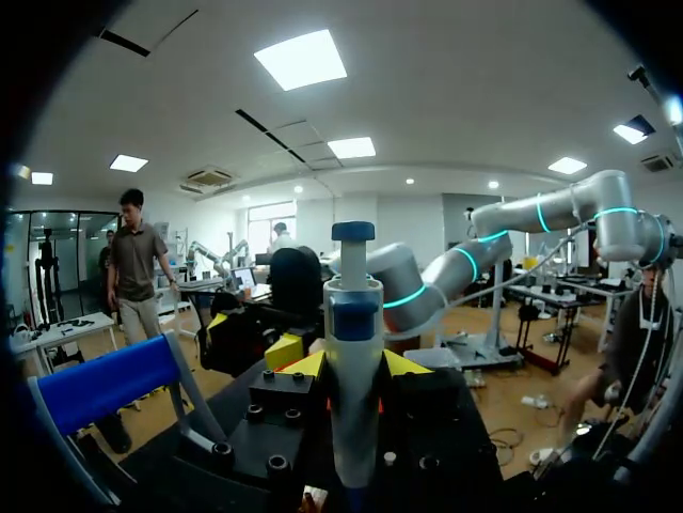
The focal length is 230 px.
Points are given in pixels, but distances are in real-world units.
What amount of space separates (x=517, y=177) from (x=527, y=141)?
1462mm

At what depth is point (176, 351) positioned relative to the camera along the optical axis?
25.7 cm

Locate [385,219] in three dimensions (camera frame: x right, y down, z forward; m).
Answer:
(0.783, -1.117, 5.189)

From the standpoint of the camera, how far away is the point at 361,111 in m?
2.01

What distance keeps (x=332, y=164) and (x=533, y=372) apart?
13.248ft

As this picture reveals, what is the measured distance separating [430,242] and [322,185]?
276.9 cm

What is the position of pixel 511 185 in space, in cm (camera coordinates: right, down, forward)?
(339.0, -174.5, 372.3)

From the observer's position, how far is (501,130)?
2.00 metres

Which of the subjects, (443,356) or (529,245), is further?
(529,245)

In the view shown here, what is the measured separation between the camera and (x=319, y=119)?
2.13 meters

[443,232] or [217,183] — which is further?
[443,232]

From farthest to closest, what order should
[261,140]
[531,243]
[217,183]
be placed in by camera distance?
[531,243], [217,183], [261,140]

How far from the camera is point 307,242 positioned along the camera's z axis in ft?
18.05

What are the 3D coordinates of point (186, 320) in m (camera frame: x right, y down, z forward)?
(-2.974, 0.941, 3.190)

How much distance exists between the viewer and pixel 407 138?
262.3 centimetres

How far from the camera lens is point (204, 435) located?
0.32m

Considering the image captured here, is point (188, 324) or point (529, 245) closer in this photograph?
point (188, 324)

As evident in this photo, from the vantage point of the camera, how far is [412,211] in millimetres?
5113

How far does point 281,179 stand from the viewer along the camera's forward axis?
152.86 inches

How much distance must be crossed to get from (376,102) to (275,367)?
94.89 inches

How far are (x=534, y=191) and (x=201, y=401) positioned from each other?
6169mm

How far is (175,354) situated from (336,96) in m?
2.30

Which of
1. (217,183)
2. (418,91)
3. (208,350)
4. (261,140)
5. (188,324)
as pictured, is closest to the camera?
(208,350)
